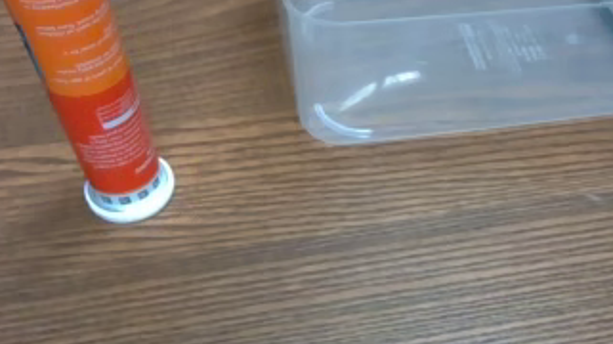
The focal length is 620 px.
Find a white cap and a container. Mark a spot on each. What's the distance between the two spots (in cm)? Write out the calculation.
White cap: pixel (132, 207), depth ~ 23.8 cm
Container: pixel (455, 35), depth ~ 23.0 cm
Difference in the image plane ~ 13.8 cm
Depth difference = 23.8 - 23.0 = 0.8 cm
Total distance = sqrt(difference in the image plane**2 + depth difference**2) = sqrt(13.8**2 + 0.8**2) = 13.8 cm
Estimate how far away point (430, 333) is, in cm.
22.2
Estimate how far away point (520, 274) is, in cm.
23.8
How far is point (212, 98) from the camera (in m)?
0.28
